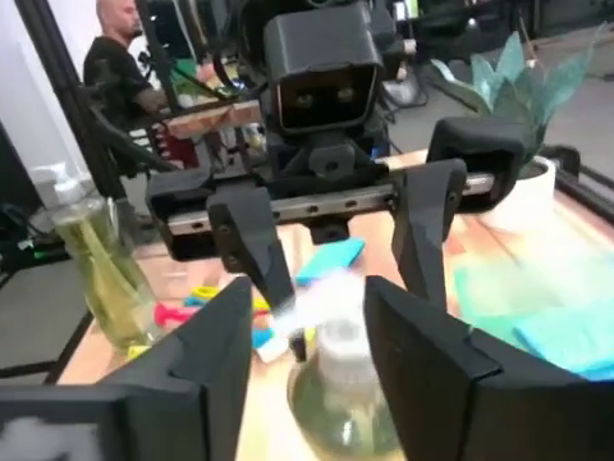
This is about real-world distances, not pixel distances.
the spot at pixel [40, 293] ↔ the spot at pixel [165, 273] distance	2.37 metres
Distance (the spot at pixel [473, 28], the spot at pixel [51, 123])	4.45 metres
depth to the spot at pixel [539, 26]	4.80 metres
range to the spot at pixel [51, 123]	3.42 metres
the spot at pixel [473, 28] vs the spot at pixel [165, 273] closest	the spot at pixel [165, 273]
